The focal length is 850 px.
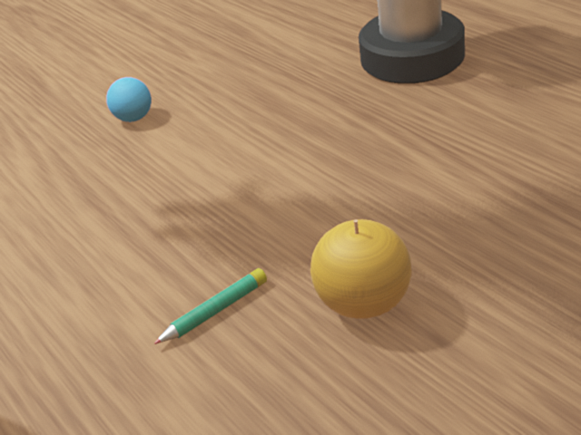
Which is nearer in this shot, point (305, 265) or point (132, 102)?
point (305, 265)

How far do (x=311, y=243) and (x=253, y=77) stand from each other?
28.2cm

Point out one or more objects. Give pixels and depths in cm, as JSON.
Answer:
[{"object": "ball", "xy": [129, 100], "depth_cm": 80.0}, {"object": "marker", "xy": [213, 305], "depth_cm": 58.9}]

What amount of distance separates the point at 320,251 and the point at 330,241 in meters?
0.010

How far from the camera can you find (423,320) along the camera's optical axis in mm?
565

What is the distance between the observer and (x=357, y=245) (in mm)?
541

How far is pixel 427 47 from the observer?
2.608 ft

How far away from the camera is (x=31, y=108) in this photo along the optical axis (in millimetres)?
881

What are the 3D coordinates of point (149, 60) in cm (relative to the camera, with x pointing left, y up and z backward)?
(15.5, 17.3, -93.3)

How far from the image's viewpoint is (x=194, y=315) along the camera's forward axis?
0.582 m

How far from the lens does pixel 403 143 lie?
2.413ft

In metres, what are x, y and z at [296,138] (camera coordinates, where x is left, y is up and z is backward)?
(-0.005, 0.072, -0.766)

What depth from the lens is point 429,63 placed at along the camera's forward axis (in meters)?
0.799

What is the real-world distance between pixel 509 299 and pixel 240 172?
269 mm

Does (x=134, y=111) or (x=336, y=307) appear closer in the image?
(x=336, y=307)

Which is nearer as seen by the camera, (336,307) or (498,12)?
(336,307)

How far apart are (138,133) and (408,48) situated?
268 millimetres

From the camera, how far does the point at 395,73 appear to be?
2.654ft
